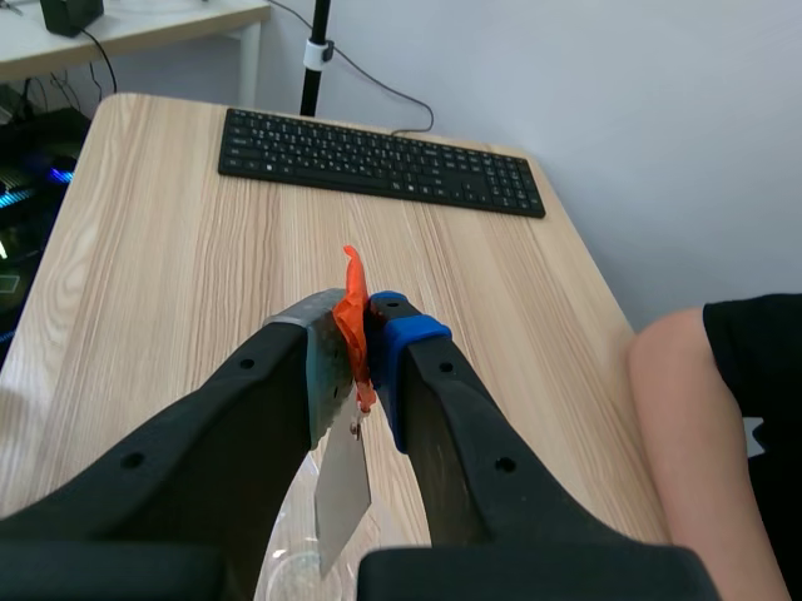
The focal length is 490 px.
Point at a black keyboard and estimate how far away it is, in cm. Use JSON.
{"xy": [266, 147], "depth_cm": 57.2}
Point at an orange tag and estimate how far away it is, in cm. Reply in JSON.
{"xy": [348, 312], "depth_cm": 11.5}
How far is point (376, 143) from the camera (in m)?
0.637
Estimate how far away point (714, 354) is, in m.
0.443
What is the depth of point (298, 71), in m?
0.896
